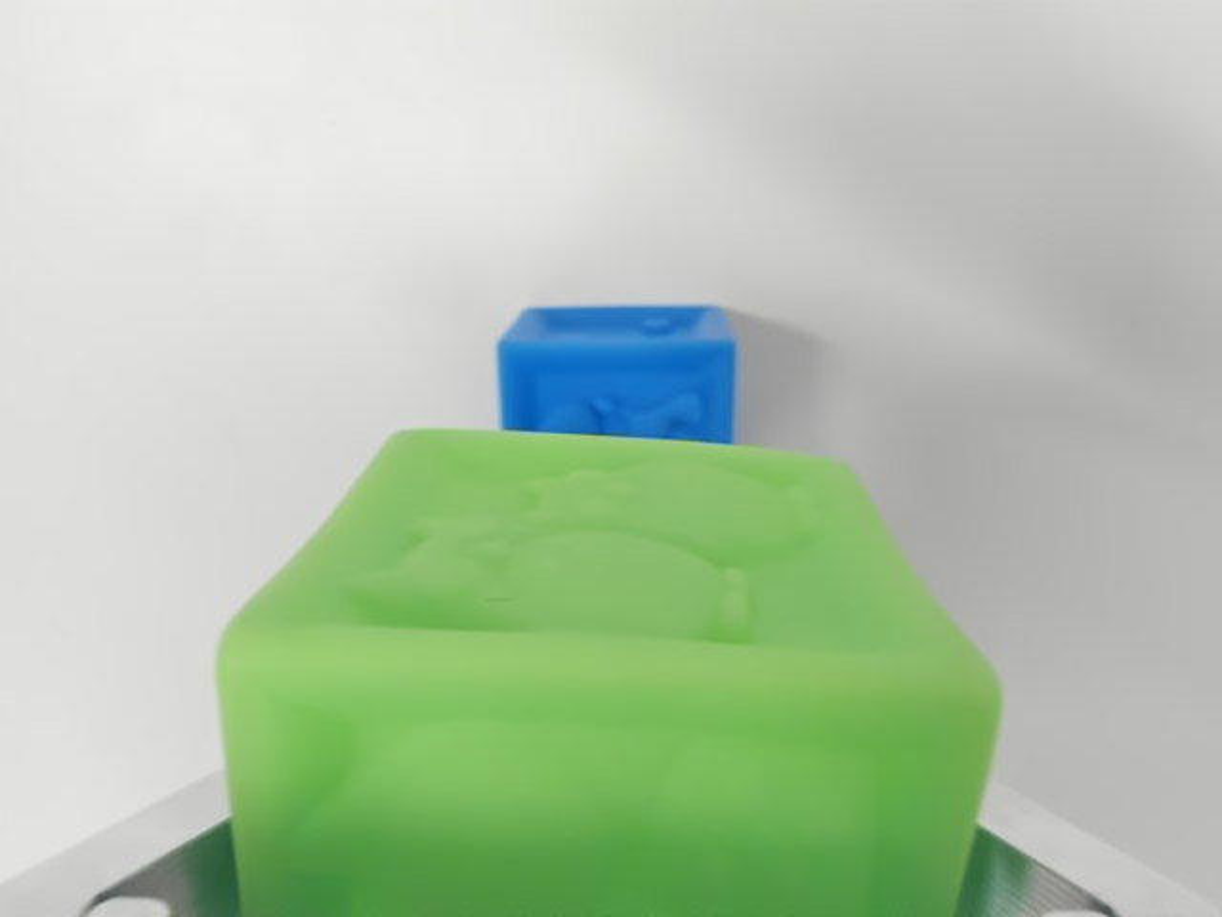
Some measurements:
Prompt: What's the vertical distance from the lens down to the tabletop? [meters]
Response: Approx. 0.268 metres

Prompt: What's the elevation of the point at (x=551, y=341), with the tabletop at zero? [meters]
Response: Approx. 0.047 metres

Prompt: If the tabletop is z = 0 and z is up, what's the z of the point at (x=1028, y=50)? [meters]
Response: Approx. 0.000 metres

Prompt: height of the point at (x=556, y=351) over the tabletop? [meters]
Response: Approx. 0.048 metres

